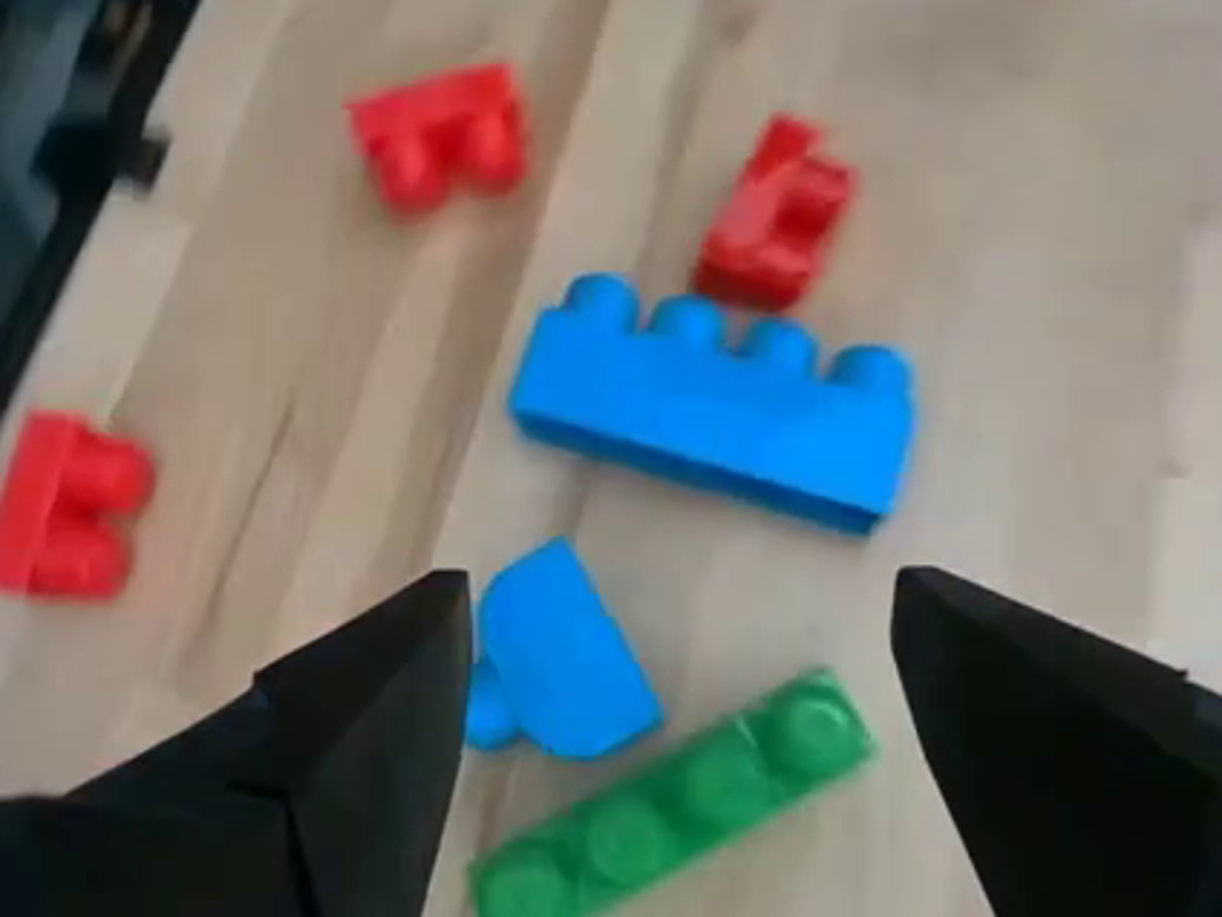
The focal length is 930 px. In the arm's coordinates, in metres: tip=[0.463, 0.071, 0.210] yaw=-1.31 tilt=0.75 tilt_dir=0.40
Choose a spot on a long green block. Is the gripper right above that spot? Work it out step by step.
Long green block: pixel (664, 811)
Where the gripper would land: (712, 730)
Gap right in the image ≈ -0.014 m
Gap up in the image ≈ -0.022 m
Image right, in the arm's axes = (cos(yaw), sin(yaw)) = (cos(-1.31), sin(-1.31)) = (0.258, -0.966)
Image up, in the arm's axes = (-sin(yaw), cos(yaw)) = (0.966, 0.258)
Move = gap right × image right + gap up × image up = -0.014 × (0.258, -0.966) + (-0.022) × (0.966, 0.258) = (-0.025, 0.008) m
New position = tip + move = (0.463, 0.071) + (-0.025, 0.008) = (0.438, 0.079) m
Distance to move = √((-0.025)² + 0.008²) = 0.026 m
Lined up (within 0.02 m)? 0.026 ≥ 0.02, so no
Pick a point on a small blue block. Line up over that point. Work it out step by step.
Small blue block: pixel (557, 658)
Where the gripper would land: (712, 730)
Gap right in the image ≈ -0.046 m
Gap up in the image ≈ 0.021 m
Image right, in the arm's axes = (cos(yaw), sin(yaw)) = (cos(-1.31), sin(-1.31)) = (0.258, -0.966)
Image up, in the arm's axes = (-sin(yaw), cos(yaw)) = (0.966, 0.258)
Move = gap right × image right + gap up × image up = -0.046 × (0.258, -0.966) + 0.021 × (0.966, 0.258) = (0.008, 0.050) m
New position = tip + move = (0.463, 0.071) + (0.008, 0.050) = (0.471, 0.121) m
Distance to move = √(0.008² + 0.050²) = 0.051 m
Lined up before the move (within 0.02 m)? 0.051 ≥ 0.02, so no
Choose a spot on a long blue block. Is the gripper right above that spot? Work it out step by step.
Long blue block: pixel (716, 405)
Where the gripper would land: (712, 730)
Gap right in the image ≈ 0.005 m
Gap up in the image ≈ 0.101 m
Image right, in the arm's axes = (cos(yaw), sin(yaw)) = (cos(-1.31), sin(-1.31)) = (0.258, -0.966)
Image up, in the arm's axes = (-sin(yaw), cos(yaw)) = (0.966, 0.258)
Move = gap right × image right + gap up × image up = 0.005 × (0.258, -0.966) + 0.101 × (0.966, 0.258) = (0.099, 0.021) m
New position = tip + move = (0.463, 0.071) + (0.099, 0.021) = (0.562, 0.092) m
Distance to move = √(0.099² + 0.021²) = 0.101 m
Lined up (within 0.02 m)? 0.101 ≥ 0.02, so no
